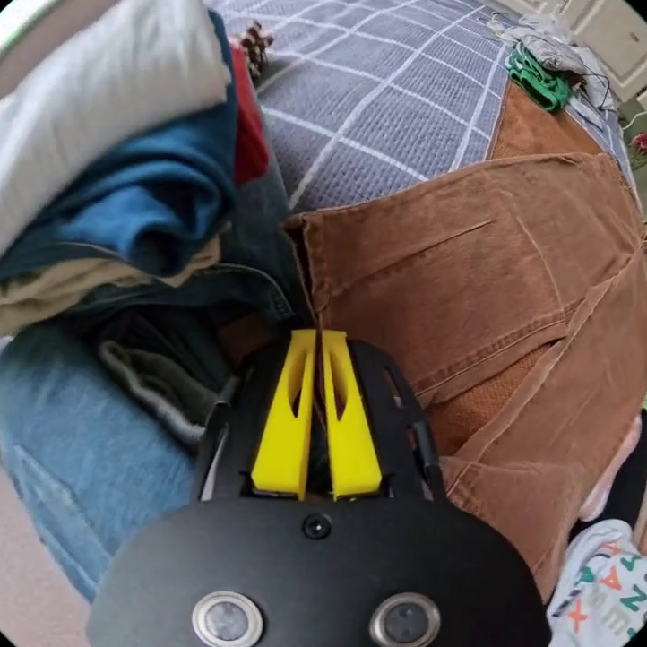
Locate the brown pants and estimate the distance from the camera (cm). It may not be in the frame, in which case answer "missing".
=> (470, 271), 39.2 centimeters
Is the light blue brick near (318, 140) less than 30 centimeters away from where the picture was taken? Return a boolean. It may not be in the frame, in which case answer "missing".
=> missing
